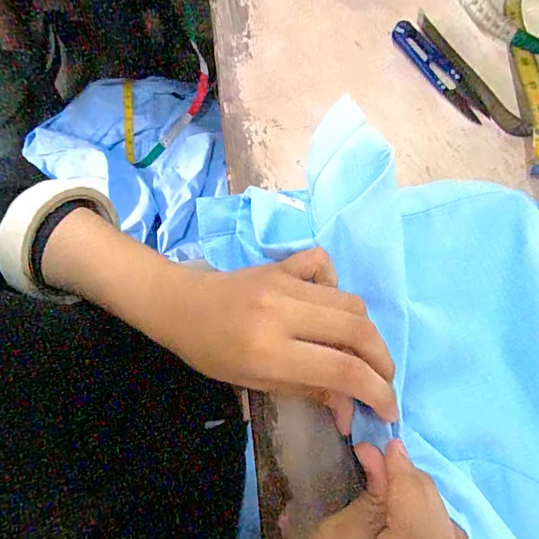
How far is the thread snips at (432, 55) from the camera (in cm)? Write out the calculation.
Endpoints: (398, 21), (487, 117)
Physical span ≈ 10.8 cm
Span in the image = √((487 − 398)² + (117 − 21)²) = 131 px
Focal length ≈ 410 px
Distance from the camera = focal length × physical span ÷ span in the image = 410 × 10.8 ÷ 131 = 33.8 cm
